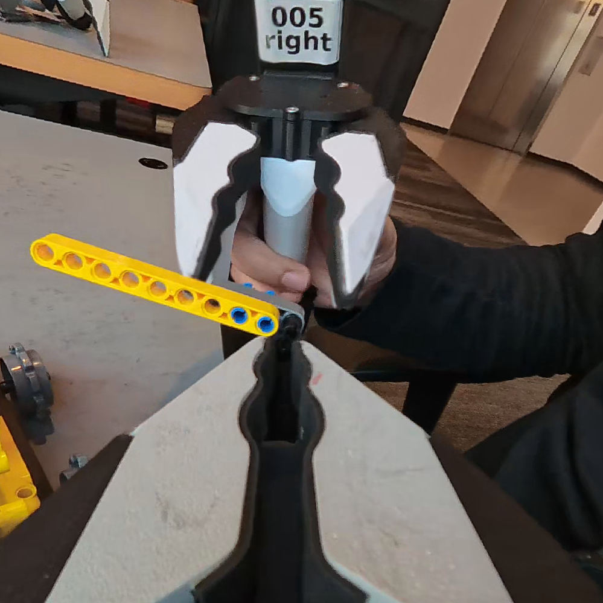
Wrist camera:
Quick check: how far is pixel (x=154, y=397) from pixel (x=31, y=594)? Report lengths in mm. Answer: 226
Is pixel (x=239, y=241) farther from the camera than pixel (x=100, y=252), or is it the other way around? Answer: pixel (x=239, y=241)
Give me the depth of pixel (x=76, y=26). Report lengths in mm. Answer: 766
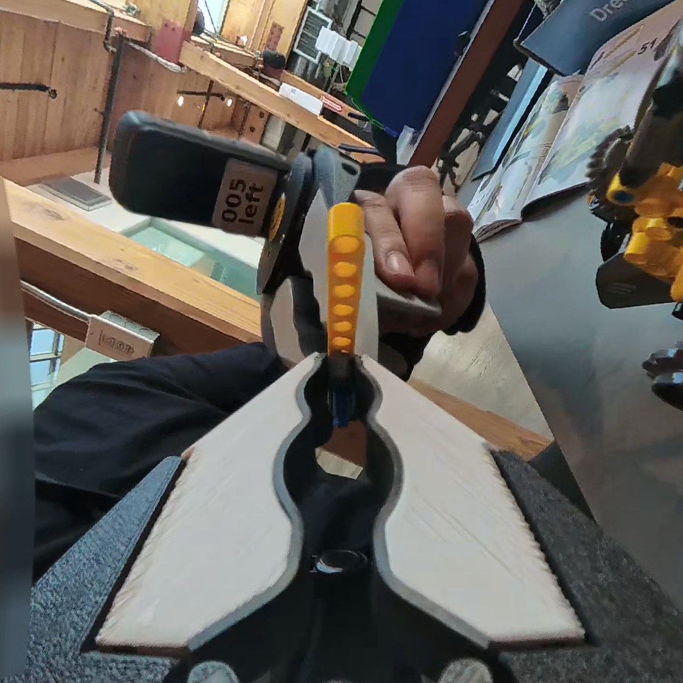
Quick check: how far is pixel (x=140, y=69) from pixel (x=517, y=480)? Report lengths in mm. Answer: 5820
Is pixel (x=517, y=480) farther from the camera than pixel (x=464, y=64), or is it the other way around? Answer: pixel (x=464, y=64)
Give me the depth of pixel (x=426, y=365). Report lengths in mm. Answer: 2761
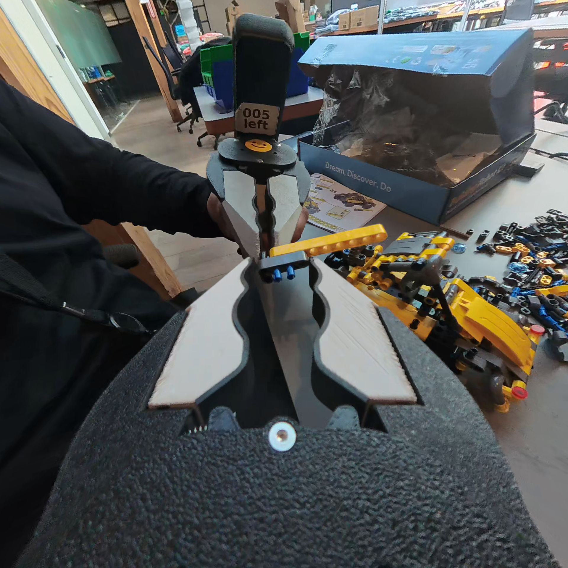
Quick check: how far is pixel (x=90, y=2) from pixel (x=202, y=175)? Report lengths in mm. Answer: 5207
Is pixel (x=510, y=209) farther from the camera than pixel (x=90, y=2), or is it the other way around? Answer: pixel (x=90, y=2)
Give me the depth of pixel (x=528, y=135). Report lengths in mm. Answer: 365
